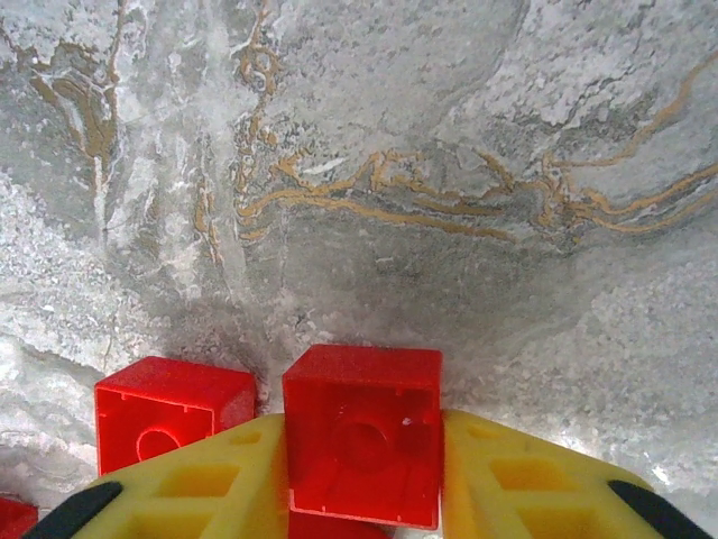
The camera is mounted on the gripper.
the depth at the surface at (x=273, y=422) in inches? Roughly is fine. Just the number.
3
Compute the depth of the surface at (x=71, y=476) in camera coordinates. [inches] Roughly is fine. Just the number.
5
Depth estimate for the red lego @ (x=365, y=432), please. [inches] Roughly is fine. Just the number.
3
